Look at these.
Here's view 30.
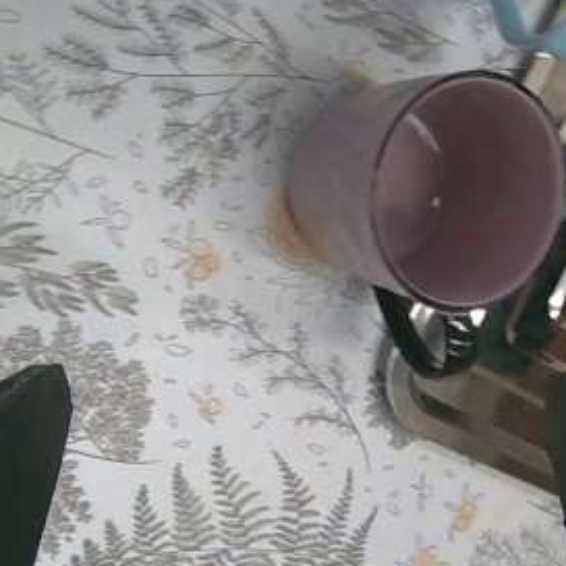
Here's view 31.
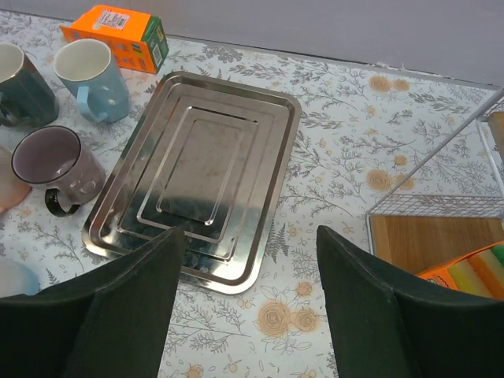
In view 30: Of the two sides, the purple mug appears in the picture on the right.
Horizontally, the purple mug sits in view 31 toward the left.
